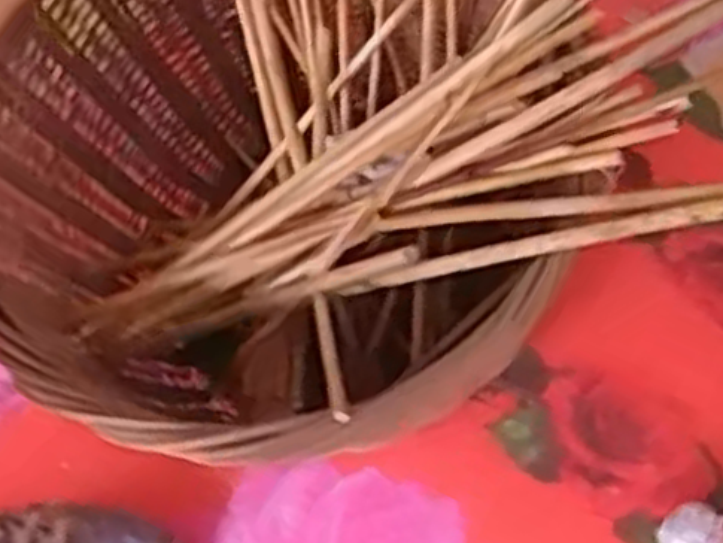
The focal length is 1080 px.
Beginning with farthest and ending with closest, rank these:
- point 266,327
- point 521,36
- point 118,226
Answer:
point 118,226
point 266,327
point 521,36

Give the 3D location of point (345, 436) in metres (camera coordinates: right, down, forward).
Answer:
(-0.007, 0.086, 0.579)

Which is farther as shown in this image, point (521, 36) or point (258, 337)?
point (258, 337)

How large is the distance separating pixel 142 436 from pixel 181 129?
14.43 inches

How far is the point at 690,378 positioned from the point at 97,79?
512mm

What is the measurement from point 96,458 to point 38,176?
22.0cm

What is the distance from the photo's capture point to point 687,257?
33.98 inches

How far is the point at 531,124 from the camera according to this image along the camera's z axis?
0.625m

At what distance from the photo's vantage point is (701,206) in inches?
20.05

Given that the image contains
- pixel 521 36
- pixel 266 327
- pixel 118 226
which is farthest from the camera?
pixel 118 226

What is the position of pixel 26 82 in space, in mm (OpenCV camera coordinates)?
(-227, -131, 776)

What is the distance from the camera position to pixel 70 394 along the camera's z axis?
61.3 centimetres

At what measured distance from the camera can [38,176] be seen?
78.2cm

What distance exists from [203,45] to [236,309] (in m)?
0.269

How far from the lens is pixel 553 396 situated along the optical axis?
807 millimetres

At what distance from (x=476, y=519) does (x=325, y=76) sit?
32.5cm

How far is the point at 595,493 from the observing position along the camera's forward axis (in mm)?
761

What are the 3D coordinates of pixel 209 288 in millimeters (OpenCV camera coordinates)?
(-94, 10, 704)

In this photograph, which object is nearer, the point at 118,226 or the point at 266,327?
the point at 266,327

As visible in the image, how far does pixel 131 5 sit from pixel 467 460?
41.4 centimetres

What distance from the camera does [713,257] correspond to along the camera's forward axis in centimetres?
85.1

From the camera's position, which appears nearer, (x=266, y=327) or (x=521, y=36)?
(x=521, y=36)

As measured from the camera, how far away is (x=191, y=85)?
2.916ft
